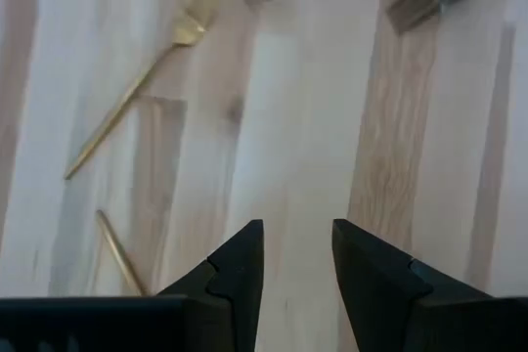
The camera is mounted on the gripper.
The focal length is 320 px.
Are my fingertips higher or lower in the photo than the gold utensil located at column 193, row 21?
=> lower
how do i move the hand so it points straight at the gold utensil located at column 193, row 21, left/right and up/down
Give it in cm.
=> left by 6.9, up by 8.7
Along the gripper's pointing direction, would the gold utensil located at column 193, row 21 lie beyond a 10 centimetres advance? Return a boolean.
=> true
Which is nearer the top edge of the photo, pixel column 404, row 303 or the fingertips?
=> the fingertips
